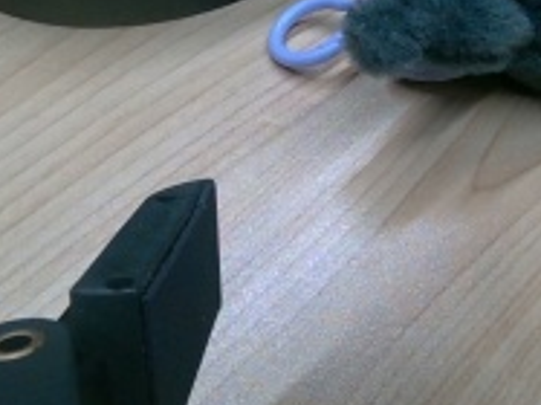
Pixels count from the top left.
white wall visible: No.
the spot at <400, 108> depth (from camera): 6 inches.
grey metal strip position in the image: Not in view.
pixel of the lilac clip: <308, 30>
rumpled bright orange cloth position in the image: Not in this picture.
